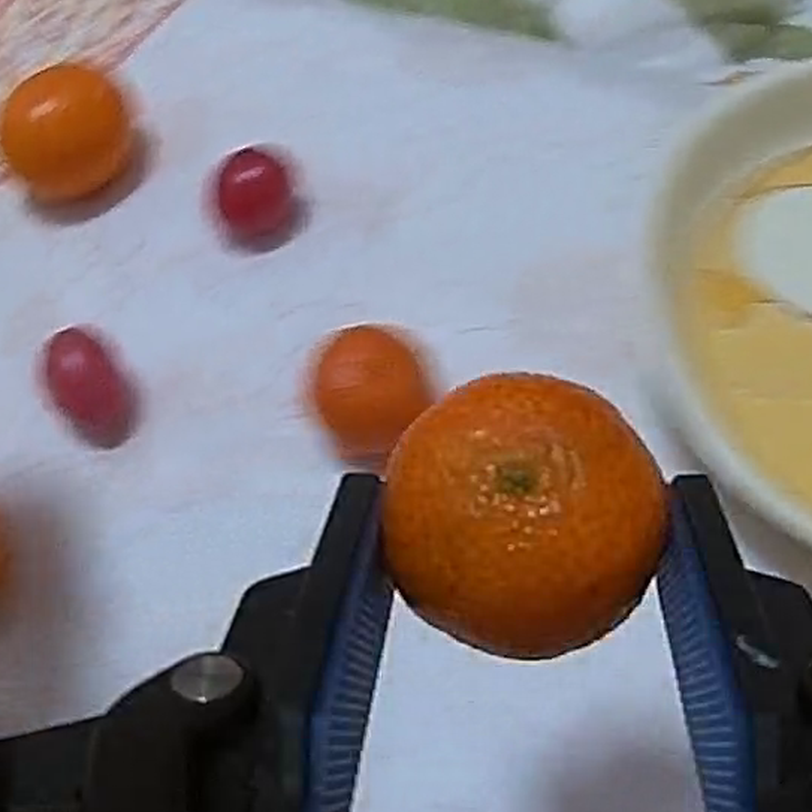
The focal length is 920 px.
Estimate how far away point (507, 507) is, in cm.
10.1
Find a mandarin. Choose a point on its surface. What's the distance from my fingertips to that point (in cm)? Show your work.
Where the fingertips would meet: at (525, 529), depth ≈ 12.9 cm
Mandarin: at (525, 513), depth ≈ 10.1 cm
Ahead = object depth − fingertip depth = 10.1 − 12.9 = -2.8 cm
Right of the fingertips ≈ 0.0 cm
Down from the fingertips ≈ -1.0 cm
Total distance = √(ahead² + right² + down²) = √((-2.8)² + 0.0² + (-1.0)²) = 3.0 cm
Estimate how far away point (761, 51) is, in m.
0.660
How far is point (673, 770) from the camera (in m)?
0.206
